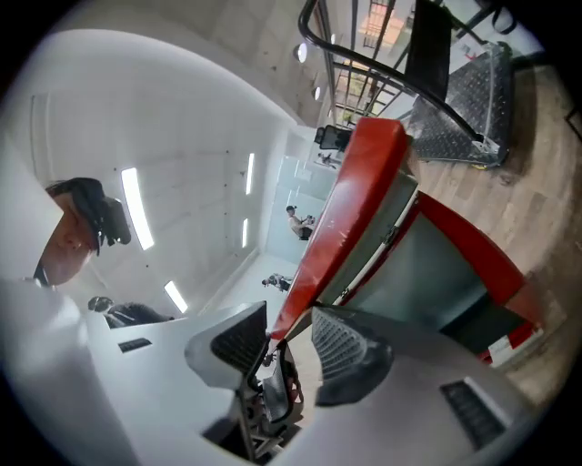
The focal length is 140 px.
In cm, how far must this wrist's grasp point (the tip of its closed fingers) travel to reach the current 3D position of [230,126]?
470.9

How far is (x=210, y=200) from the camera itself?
3819mm

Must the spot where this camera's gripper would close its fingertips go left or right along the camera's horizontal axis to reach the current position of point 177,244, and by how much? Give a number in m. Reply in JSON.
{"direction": "left", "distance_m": 2.970}

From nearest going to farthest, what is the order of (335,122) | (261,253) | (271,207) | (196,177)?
(335,122) → (196,177) → (271,207) → (261,253)

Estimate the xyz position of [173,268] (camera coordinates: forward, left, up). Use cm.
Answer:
(307.2, 319.9, -93.6)

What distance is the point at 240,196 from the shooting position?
4897 mm

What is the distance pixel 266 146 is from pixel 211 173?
2.135m

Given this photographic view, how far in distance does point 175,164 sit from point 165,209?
40.87 inches

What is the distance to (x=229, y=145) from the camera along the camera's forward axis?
11.520 feet

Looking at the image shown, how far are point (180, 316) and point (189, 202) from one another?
3.396m

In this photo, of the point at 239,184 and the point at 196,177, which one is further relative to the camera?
the point at 239,184

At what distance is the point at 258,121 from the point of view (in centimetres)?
374.3

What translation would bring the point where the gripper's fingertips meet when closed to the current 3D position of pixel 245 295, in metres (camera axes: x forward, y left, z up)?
(4.666, 1.616, -2.198)

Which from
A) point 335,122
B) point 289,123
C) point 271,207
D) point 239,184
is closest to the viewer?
point 335,122

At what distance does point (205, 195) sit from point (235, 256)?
2.829m

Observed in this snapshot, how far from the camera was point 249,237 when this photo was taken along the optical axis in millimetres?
6120

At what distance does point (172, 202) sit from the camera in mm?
2594

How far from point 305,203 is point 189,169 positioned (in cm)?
373.1

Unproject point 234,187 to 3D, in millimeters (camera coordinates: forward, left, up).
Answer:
(4488, 1938, 1676)

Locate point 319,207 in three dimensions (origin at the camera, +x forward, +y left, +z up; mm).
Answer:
(4794, -1072, 994)

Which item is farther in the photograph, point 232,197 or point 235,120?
point 232,197

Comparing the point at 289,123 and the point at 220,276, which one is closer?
the point at 289,123

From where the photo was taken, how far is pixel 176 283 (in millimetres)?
3264

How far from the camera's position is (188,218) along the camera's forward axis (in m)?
3.235

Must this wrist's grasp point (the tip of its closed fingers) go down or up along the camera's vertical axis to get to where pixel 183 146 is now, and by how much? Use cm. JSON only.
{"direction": "up", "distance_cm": 200.5}

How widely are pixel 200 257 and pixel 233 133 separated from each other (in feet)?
13.240

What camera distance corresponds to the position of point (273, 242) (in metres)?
6.157
